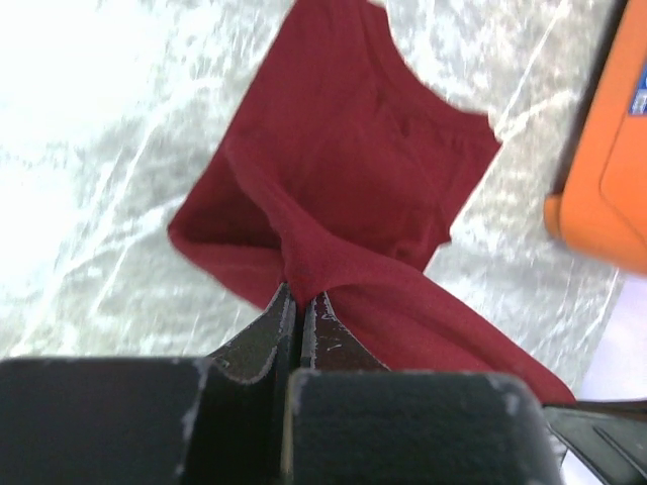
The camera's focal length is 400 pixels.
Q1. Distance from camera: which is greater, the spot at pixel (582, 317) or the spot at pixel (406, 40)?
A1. The spot at pixel (582, 317).

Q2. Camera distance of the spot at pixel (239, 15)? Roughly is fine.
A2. Approx. 0.27m.

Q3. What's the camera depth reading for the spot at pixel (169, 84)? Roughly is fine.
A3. Approx. 0.26m.

